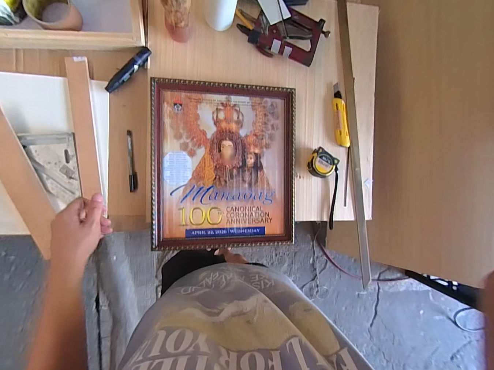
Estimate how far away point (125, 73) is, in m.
0.509
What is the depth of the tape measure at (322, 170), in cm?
59.5
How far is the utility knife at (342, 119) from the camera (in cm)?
61.2
